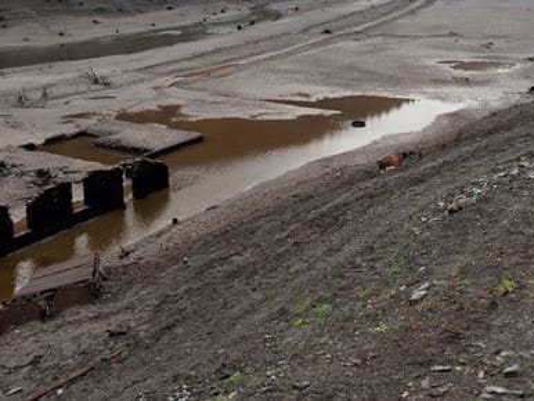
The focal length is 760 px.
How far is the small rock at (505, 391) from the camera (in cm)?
643.4
